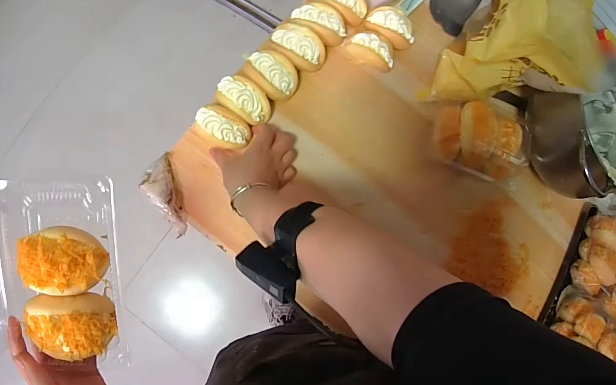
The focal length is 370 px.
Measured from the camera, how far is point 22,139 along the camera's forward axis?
109.3 cm

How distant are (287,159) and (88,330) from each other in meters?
0.353

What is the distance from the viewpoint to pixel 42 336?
0.823 feet

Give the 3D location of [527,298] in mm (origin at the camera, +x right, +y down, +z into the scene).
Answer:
(437, 206, 605)

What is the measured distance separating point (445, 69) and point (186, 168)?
0.447 metres

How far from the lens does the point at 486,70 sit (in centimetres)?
49.2

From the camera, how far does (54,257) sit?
25.7cm

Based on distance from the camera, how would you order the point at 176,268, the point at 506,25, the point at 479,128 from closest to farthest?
the point at 506,25 < the point at 479,128 < the point at 176,268

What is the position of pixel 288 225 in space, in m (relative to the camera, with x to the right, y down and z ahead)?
(-0.020, 0.033, 0.371)

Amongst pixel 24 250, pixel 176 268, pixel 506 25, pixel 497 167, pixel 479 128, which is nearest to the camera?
pixel 24 250

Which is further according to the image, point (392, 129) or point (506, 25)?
point (392, 129)

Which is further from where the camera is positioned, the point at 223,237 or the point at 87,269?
the point at 223,237

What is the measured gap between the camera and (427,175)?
1.985 ft

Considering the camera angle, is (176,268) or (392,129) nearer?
(392,129)

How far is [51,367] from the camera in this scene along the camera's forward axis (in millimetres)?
255

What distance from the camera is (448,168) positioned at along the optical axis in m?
0.608

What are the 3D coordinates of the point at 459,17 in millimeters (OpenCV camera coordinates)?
(288, -309, 575)

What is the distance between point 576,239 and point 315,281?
61.9cm

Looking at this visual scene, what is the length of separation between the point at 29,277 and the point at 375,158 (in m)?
0.513

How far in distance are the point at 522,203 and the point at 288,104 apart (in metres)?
0.475

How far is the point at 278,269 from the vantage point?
0.358 m

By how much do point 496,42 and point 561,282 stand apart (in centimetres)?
49.0

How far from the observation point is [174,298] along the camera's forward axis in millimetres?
1205
